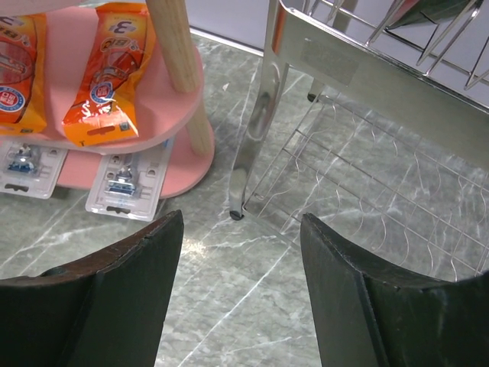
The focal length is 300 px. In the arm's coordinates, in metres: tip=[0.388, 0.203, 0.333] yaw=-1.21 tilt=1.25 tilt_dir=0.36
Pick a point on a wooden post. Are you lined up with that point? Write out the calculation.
Wooden post: pixel (169, 13)
Where the gripper would land if it went straight down: (242, 273)
Error right in the image ≈ -0.060 m
Error up in the image ≈ 0.170 m
Image right, in the arm's axes = (cos(yaw), sin(yaw)) = (cos(-1.21), sin(-1.21)) = (0.353, -0.936)
Image up, in the arm's axes = (-sin(yaw), cos(yaw)) = (0.936, 0.353)
Move = error right × image right + error up × image up = -0.060 × (0.353, -0.936) + 0.170 × (0.936, 0.353) = (0.138, 0.116) m
Target = tip + move = (0.388, 0.203) + (0.138, 0.116) = (0.526, 0.319) m
Distance to move = √(0.138² + 0.116²) = 0.180 m
Lined up (within 0.02 m)? 0.180 ≥ 0.02, so no
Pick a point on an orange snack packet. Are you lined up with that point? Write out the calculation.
Orange snack packet: pixel (101, 116)
Where the gripper would land if it went straight down: (242, 273)
Error right in the image ≈ -0.135 m
Error up in the image ≈ 0.121 m
Image right, in the arm's axes = (cos(yaw), sin(yaw)) = (cos(-1.21), sin(-1.21)) = (0.353, -0.936)
Image up, in the arm's axes = (-sin(yaw), cos(yaw)) = (0.936, 0.353)
Move = error right × image right + error up × image up = -0.135 × (0.353, -0.936) + 0.121 × (0.936, 0.353) = (0.066, 0.169) m
Target = tip + move = (0.388, 0.203) + (0.066, 0.169) = (0.454, 0.372) m
Distance to move = √(0.066² + 0.169²) = 0.181 m
Lined up (within 0.02 m)? 0.181 ≥ 0.02, so no
